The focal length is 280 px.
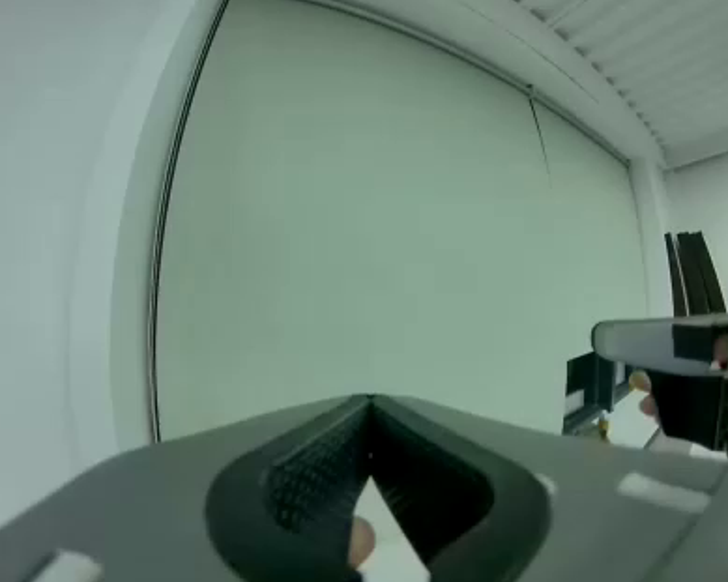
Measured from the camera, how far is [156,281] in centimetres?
60.4

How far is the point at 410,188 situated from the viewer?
90.2 cm

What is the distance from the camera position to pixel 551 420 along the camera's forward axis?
112.0 cm

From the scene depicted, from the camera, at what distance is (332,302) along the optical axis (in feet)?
2.535

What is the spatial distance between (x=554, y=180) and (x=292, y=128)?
1362mm

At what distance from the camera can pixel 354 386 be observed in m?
0.782

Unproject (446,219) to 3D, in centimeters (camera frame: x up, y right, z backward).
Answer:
(24.9, 29.1, -94.9)

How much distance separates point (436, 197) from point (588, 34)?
5.222 feet

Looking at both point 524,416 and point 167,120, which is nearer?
point 167,120

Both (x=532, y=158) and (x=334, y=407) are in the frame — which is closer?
(x=334, y=407)

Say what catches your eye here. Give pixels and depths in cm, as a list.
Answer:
- blind (375,216): 84.3 cm

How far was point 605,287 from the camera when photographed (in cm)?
141.5

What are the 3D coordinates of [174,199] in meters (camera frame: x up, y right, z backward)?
(0.227, -0.489, -0.627)

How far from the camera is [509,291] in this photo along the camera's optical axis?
1048 millimetres

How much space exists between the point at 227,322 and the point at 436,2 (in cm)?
149.5

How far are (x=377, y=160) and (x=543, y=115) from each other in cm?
130.2

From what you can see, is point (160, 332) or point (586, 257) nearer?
point (160, 332)

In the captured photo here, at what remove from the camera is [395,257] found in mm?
860
